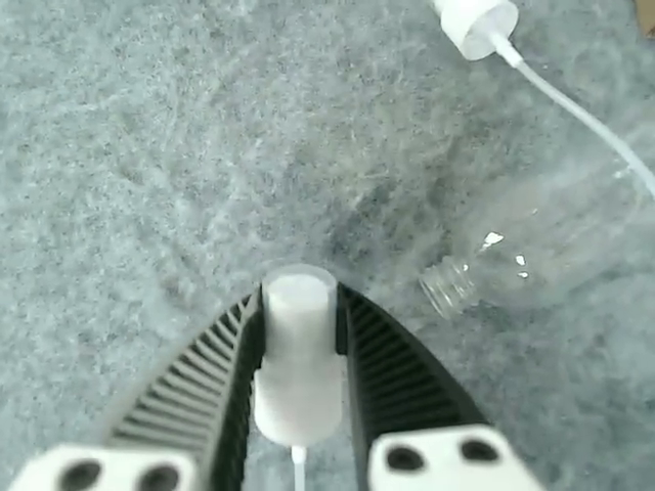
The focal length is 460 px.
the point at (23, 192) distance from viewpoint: 190 mm
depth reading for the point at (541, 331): 163 mm
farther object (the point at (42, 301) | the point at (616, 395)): the point at (42, 301)
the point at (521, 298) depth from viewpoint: 165 mm
